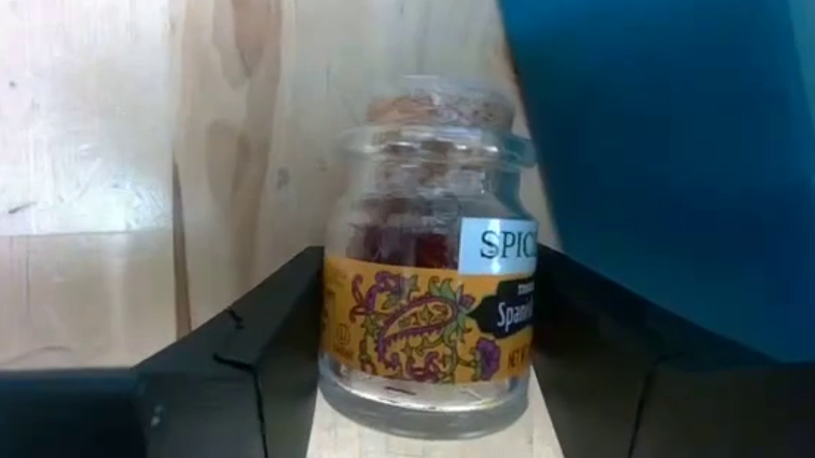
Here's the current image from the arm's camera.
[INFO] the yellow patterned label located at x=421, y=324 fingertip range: 3.4 centimetres
